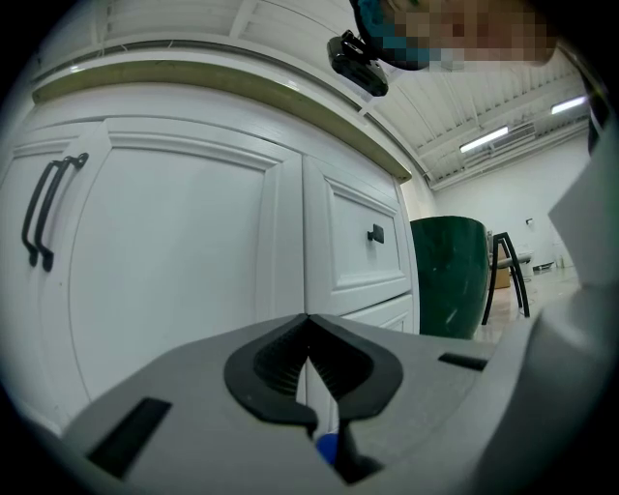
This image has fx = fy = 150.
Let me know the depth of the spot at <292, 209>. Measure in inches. 6.7in.
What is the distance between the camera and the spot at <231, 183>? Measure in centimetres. 14.1cm.
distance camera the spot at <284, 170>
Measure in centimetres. 17.5cm.
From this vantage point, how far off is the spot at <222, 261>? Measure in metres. 0.123m.
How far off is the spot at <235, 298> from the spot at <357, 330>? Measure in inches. 4.2in.
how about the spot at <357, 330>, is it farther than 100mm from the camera No.
